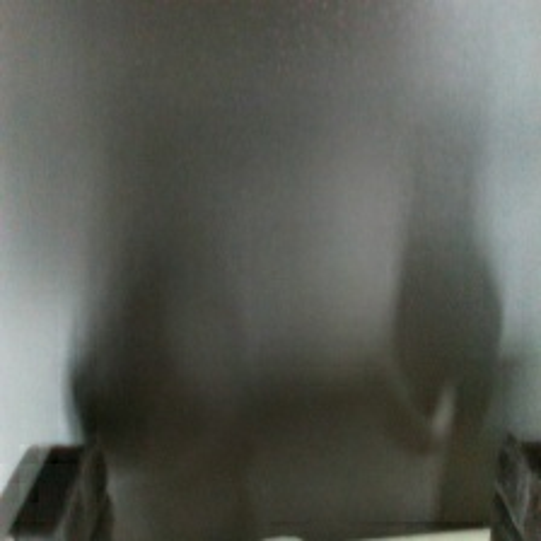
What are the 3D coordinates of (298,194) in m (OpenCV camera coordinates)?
(0.005, -0.008, 0.076)

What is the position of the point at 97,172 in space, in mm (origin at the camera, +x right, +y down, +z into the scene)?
(-33, -10, 72)

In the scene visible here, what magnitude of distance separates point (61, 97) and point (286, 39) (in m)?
0.040

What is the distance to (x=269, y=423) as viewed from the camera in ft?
0.295

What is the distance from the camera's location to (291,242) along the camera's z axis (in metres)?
0.078

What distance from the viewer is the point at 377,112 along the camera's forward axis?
7.3 cm

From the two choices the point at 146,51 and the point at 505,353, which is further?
the point at 505,353

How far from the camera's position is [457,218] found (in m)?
0.080

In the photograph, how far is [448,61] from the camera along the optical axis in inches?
2.80

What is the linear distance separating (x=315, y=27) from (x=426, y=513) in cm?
7.7

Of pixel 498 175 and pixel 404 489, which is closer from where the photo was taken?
pixel 498 175

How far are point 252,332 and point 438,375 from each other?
44 mm

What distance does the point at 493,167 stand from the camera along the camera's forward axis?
0.254ft

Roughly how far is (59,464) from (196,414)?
0.028 m

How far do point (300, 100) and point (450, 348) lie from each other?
0.048 metres

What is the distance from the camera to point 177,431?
8.9cm

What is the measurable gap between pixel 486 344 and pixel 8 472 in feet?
0.367

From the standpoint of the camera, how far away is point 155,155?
2.82 inches

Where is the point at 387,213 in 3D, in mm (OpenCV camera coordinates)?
(23, -6, 78)

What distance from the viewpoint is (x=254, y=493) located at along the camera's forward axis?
0.095m
